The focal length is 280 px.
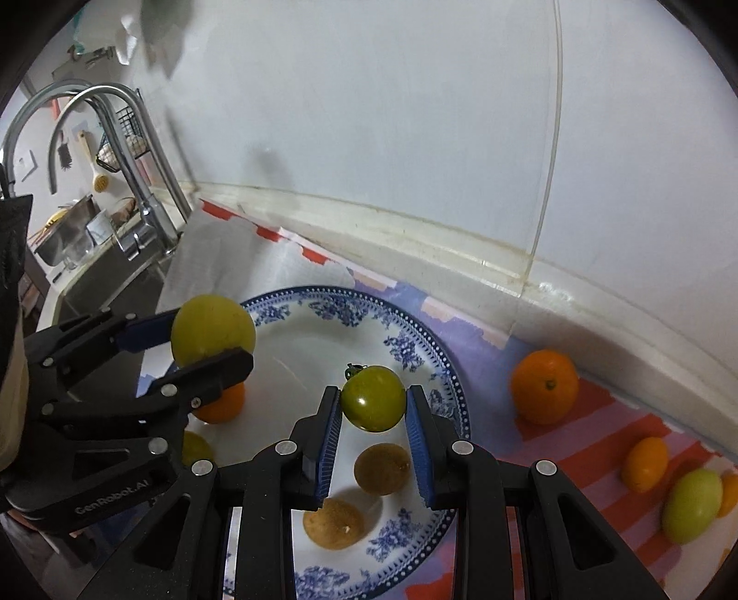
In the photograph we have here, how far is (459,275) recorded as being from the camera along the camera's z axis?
16.8 cm

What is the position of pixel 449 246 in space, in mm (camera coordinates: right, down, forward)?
(48, -45, 172)

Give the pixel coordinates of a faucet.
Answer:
(133, 176)

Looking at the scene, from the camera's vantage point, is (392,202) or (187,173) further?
(187,173)

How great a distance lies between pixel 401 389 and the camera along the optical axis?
11.5 cm

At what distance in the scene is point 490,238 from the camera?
0.499 feet

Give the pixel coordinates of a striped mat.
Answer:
(599, 416)

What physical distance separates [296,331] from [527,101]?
0.652ft

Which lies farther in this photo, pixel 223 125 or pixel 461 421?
pixel 223 125

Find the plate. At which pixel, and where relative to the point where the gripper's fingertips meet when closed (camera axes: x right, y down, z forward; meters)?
(443,365), offset (0.039, -0.009, 0.031)

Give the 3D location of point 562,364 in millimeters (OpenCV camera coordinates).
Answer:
(98, 24, 123)

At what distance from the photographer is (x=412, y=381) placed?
0.528ft

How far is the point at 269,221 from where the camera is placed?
0.883 ft

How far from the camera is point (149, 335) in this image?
126 millimetres

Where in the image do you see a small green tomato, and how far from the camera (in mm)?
(373, 398), 110 mm

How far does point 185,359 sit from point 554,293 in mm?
206

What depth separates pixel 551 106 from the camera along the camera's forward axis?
77mm

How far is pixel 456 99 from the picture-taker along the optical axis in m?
0.103

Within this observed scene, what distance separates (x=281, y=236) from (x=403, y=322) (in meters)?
0.132

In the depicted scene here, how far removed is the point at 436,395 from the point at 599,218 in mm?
127

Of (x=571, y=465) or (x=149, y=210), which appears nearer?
(x=571, y=465)
